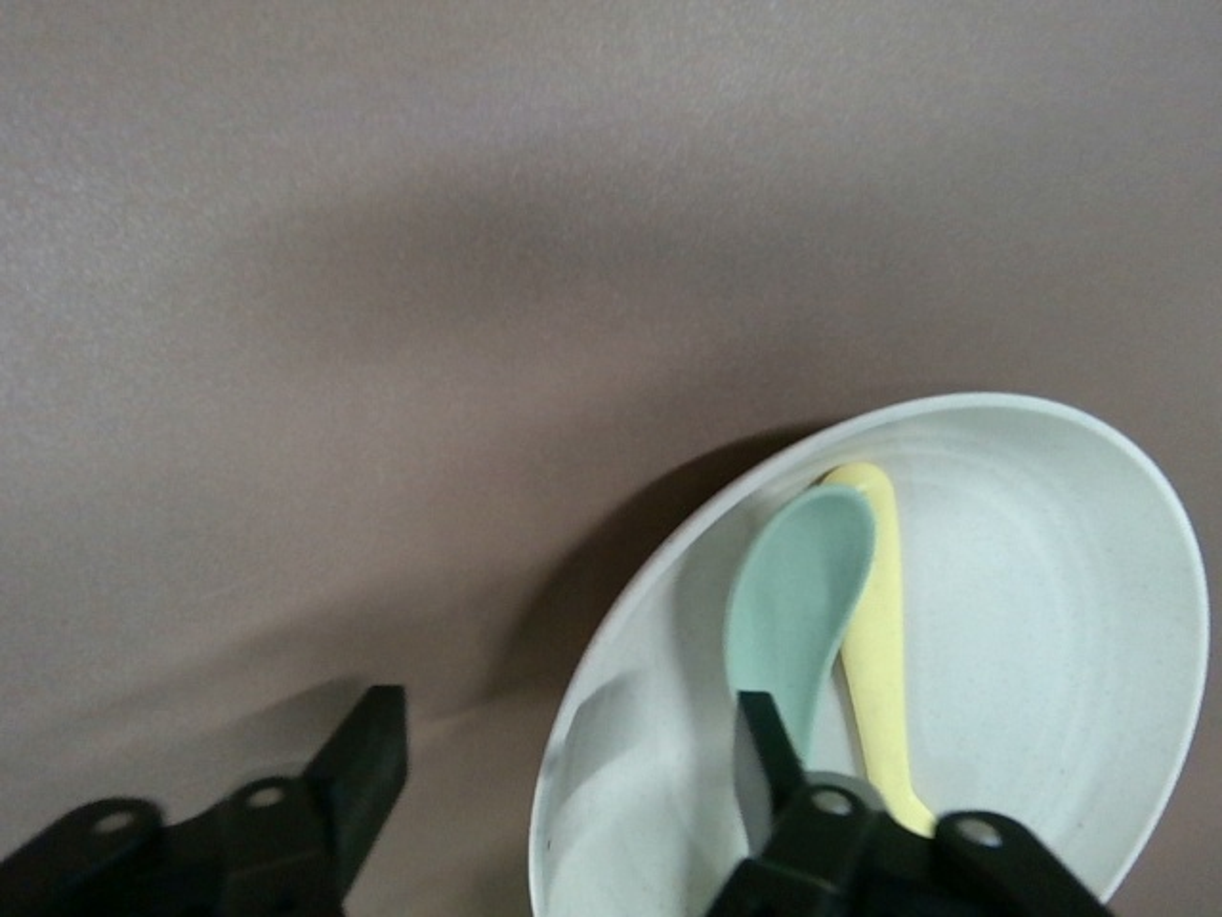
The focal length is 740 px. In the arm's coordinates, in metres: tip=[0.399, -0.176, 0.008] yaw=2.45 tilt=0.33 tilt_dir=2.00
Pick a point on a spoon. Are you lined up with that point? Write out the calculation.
Spoon: at (795, 593)
Going straight down, the gripper lands at: (568, 740)
Gap right in the picture: about 0.055 m
Gap up in the picture: about 0.029 m
Picture right, in the arm's axes = (cos(yaw), sin(yaw)) = (cos(2.45), sin(2.45)) = (-0.770, 0.638)
Picture up, in the arm's axes = (-sin(yaw), cos(yaw)) = (-0.638, -0.770)
Move = gap right * picture right + gap up * picture up = 0.055 * (-0.770, 0.638) + 0.029 * (-0.638, -0.770) = (-0.061, 0.013) m
New position = tip + move = (0.399, -0.176) + (-0.061, 0.013) = (0.338, -0.163) m
Distance to move = sqrt((-0.061)^2 + 0.013^2) = 0.062 m
Lined up (within 0.02 m)? 0.062 >= 0.02, so no
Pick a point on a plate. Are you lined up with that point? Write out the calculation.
Plate: at (1058, 610)
Going straight down, the gripper lands at: (568, 740)
Gap right in the picture: about 0.148 m
Gap up in the picture: about 0.007 m
Picture right, in the arm's axes = (cos(yaw), sin(yaw)) = (cos(2.45), sin(2.45)) = (-0.770, 0.638)
Picture up, in the arm's axes = (-sin(yaw), cos(yaw)) = (-0.638, -0.770)
Move = gap right * picture right + gap up * picture up = 0.148 * (-0.770, 0.638) + 0.007 * (-0.638, -0.770) = (-0.118, 0.089) m
New position = tip + move = (0.399, -0.176) + (-0.118, 0.089) = (0.281, -0.087) m
Distance to move = sqrt((-0.118)^2 + 0.089^2) = 0.148 m
Lined up (within 0.02 m)? 0.148 >= 0.02, so no
